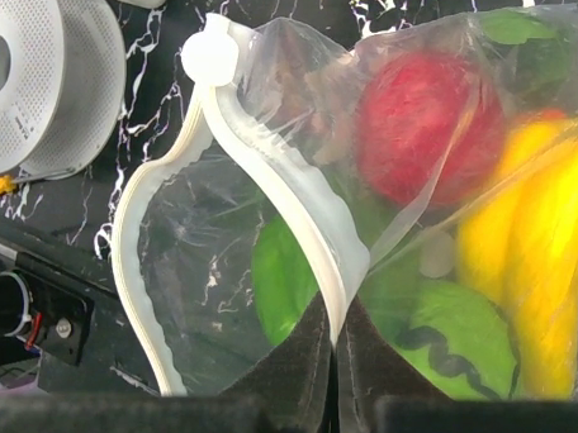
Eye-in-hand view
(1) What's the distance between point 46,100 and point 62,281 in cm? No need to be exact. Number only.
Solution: 19
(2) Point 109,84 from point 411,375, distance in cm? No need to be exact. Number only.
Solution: 50
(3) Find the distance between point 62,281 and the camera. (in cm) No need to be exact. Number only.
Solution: 57
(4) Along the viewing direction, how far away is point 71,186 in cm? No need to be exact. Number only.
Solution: 57
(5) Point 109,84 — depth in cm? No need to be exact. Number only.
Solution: 53
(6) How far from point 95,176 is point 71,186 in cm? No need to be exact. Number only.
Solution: 4
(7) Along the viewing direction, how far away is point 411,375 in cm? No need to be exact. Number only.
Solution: 9
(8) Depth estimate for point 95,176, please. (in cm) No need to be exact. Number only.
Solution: 55
